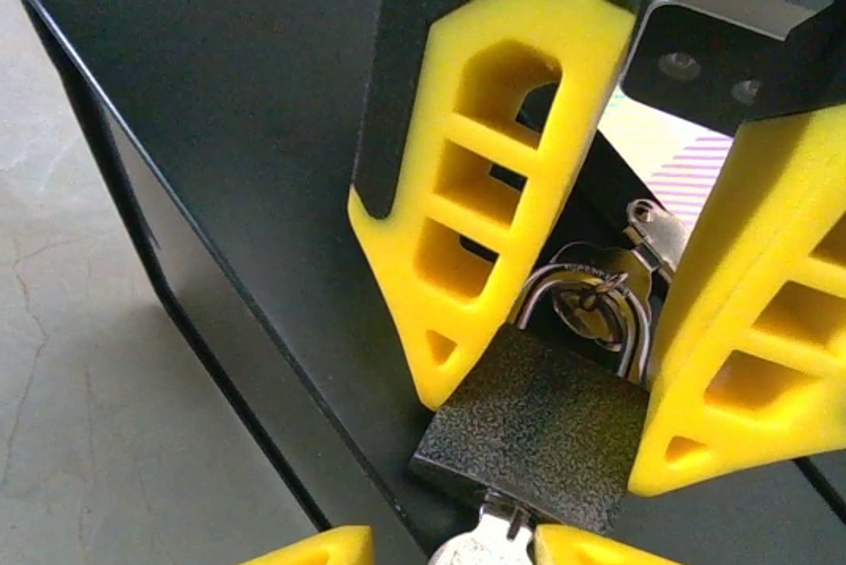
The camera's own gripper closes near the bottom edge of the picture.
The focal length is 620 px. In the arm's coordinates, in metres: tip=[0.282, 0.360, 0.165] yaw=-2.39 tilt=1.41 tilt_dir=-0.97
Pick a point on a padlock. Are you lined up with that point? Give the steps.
Padlock: at (540, 426)
Where the gripper would land, going straight down: (453, 559)
Offset right in the picture ≈ 0.000 m
Offset up in the picture ≈ 0.013 m
Picture right, in the arm's axes = (cos(yaw), sin(yaw)) = (cos(-2.39), sin(-2.39)) = (-0.731, -0.683)
Picture up, in the arm's axes = (-sin(yaw), cos(yaw)) = (0.683, -0.731)
Move = offset right · picture right + offset up · picture up = 0.000 · (-0.731, -0.683) + 0.013 · (0.683, -0.731) = (0.009, -0.010) m
New position = tip + move = (0.282, 0.360) + (0.009, -0.010) = (0.291, 0.350) m
Distance to move = √(0.009² + (-0.010)²) = 0.013 m
Lined up (within 0.02 m)? 0.013 < 0.02, so yes
